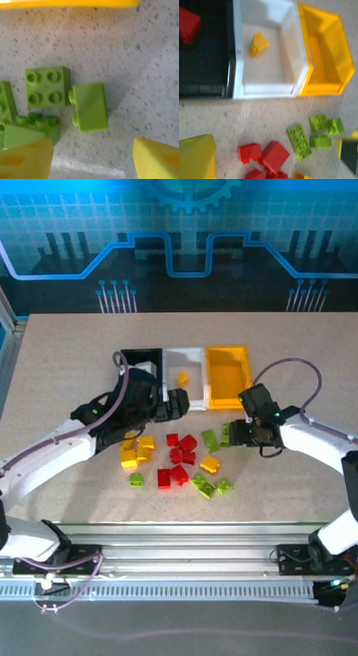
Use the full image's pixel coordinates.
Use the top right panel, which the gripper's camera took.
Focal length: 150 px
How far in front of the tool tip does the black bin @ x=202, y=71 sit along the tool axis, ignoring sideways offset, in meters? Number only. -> 0.163
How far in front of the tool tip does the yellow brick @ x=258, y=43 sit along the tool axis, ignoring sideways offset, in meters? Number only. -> 0.212
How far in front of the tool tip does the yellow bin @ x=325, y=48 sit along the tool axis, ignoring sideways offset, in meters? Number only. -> 0.312
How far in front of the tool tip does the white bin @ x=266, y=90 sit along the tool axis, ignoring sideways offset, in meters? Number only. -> 0.152
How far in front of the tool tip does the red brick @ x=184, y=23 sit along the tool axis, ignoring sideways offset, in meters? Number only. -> 0.175
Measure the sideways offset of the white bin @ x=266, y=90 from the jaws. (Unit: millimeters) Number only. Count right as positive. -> -35
